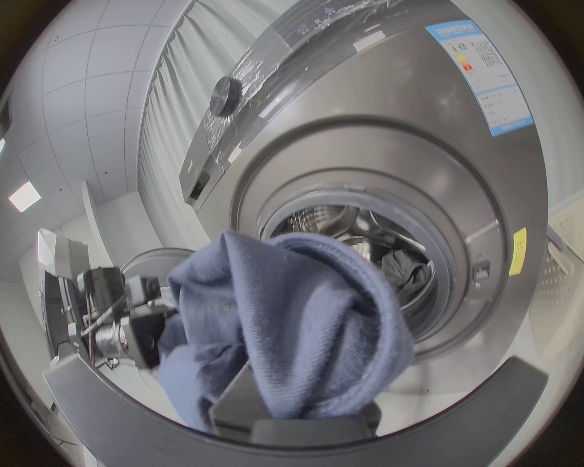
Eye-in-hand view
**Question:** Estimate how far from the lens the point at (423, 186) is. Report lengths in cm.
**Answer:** That's 11.8 centimetres.

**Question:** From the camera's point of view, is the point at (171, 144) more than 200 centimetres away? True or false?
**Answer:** false

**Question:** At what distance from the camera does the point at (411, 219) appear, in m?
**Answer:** I'd estimate 0.132 metres.

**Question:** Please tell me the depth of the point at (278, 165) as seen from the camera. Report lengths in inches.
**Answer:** It's about 7.6 inches away.

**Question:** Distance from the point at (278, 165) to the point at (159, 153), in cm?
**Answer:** approx 226.3 centimetres

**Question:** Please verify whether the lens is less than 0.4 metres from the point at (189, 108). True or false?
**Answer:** false

